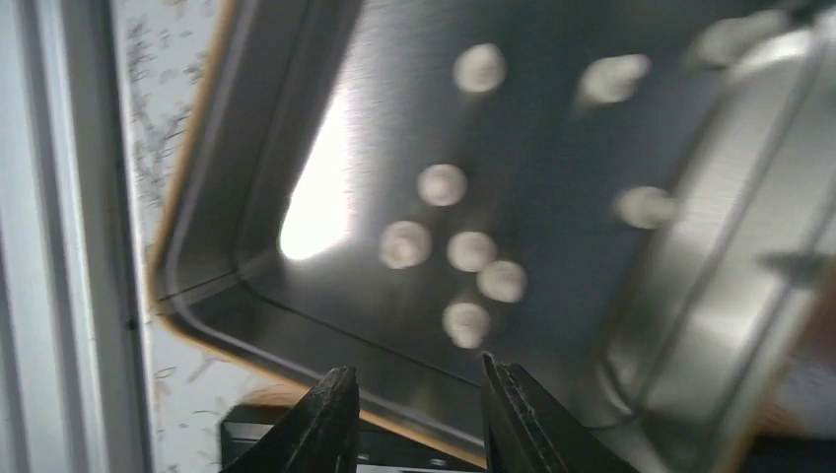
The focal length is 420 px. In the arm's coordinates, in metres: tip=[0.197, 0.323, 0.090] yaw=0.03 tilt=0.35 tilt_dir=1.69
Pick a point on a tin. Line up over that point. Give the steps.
Tin: at (213, 208)
Where the gripper would land: (437, 304)
Gap right in the image ≈ -0.078 m
Gap up in the image ≈ 0.040 m
Image right, in the arm's axes = (cos(yaw), sin(yaw)) = (cos(0.03), sin(0.03)) = (1.000, 0.030)
Image up, in the arm's axes = (-sin(yaw), cos(yaw)) = (-0.030, 1.000)
Move = gap right · image right + gap up · image up = -0.078 · (1.000, 0.030) + 0.040 · (-0.030, 1.000) = (-0.079, 0.038) m
New position = tip + move = (0.197, 0.323) + (-0.079, 0.038) = (0.118, 0.361) m
Distance to move = √((-0.079)² + 0.038²) = 0.088 m
Lined up before moving (within 0.02 m)? 0.088 ≥ 0.02, so no
